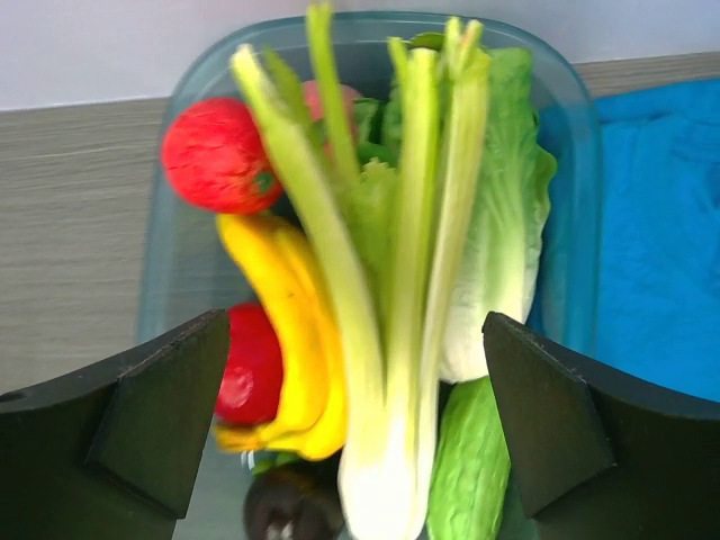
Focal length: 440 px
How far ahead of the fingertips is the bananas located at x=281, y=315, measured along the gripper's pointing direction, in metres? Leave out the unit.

0.055

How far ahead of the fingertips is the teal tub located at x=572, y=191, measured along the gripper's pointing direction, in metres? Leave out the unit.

0.103

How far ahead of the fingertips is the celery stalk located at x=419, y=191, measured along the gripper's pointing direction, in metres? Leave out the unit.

0.059

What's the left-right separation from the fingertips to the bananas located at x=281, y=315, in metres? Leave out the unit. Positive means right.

-0.042

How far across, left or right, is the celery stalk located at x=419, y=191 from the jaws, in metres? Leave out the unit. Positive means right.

0.026

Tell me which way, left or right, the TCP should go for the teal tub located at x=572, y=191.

right

